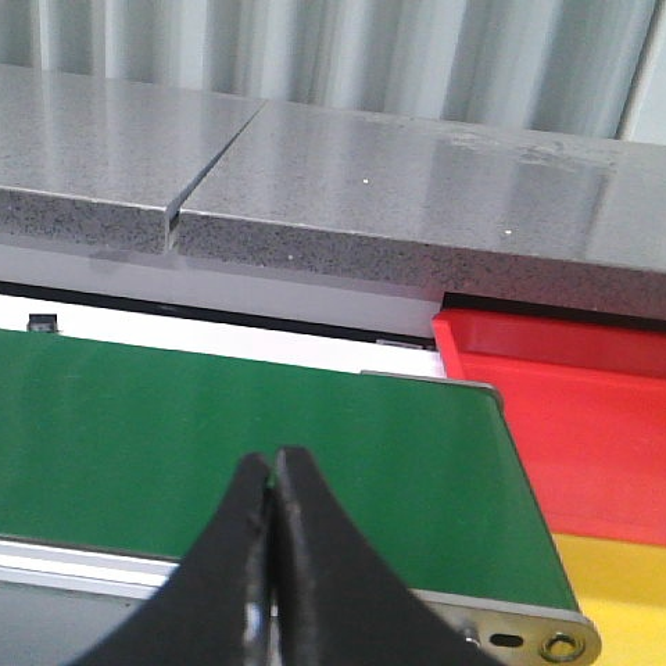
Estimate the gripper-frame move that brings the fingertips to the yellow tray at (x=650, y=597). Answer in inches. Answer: right: 7, down: 7 and forward: 7
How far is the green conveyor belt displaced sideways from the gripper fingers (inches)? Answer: left: 4
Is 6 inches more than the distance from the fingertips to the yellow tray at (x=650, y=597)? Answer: No
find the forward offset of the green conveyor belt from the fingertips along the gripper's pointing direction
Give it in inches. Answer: 7
